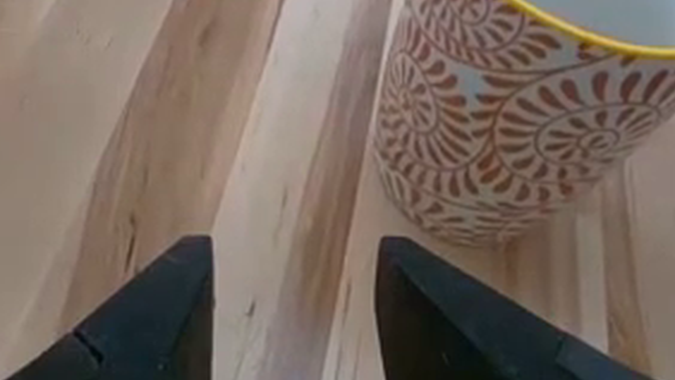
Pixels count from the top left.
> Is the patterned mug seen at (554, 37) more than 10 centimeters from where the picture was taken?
Yes.
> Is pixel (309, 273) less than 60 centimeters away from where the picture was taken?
Yes.
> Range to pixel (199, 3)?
~31.0 centimeters.
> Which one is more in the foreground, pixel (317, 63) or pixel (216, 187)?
Pixel (216, 187).
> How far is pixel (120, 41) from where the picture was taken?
~28.9 centimeters.
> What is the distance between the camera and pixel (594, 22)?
~25.4 centimeters.
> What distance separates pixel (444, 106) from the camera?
~22.2 centimeters.
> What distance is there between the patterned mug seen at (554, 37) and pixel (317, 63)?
~13.6 centimeters.
